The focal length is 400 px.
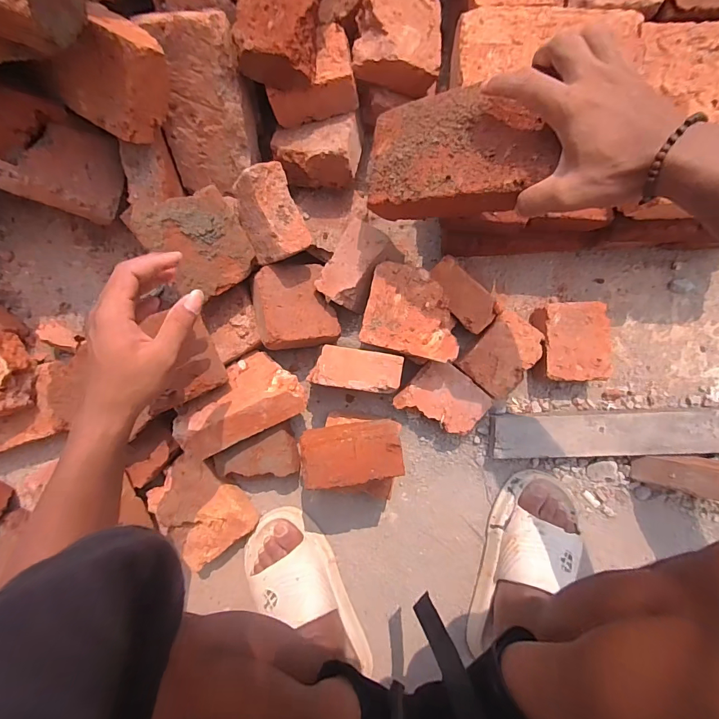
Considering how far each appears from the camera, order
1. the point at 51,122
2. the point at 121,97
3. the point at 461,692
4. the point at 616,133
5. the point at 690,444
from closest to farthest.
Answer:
the point at 616,133 → the point at 461,692 → the point at 121,97 → the point at 51,122 → the point at 690,444

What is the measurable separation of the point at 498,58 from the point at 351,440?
0.428m

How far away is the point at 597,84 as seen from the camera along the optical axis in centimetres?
28.7

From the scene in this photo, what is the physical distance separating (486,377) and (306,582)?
35.6cm

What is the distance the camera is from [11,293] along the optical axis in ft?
1.958

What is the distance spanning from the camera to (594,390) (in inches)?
22.55

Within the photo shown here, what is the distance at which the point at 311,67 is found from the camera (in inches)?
17.83

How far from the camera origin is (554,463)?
1.836ft

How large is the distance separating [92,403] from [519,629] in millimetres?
415

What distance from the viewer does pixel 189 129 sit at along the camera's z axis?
1.611 ft

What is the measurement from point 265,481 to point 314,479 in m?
0.198

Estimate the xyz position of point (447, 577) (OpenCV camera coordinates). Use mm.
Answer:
(126, 312, 577)

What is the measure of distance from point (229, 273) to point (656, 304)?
23.06 inches

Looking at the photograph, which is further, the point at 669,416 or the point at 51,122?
the point at 669,416

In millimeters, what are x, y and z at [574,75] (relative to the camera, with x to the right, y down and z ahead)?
(157, -208, 296)

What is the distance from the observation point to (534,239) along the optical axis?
532 millimetres

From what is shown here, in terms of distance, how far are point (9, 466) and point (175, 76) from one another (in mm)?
635

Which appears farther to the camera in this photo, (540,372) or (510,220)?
(540,372)

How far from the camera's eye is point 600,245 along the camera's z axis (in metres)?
0.521

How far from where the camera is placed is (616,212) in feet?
1.551

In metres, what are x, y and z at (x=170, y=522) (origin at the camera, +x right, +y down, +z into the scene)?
(-0.254, 0.219, 0.540)

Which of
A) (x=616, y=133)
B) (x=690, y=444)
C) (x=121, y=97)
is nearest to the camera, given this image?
(x=616, y=133)

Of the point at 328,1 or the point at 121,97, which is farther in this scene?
the point at 328,1
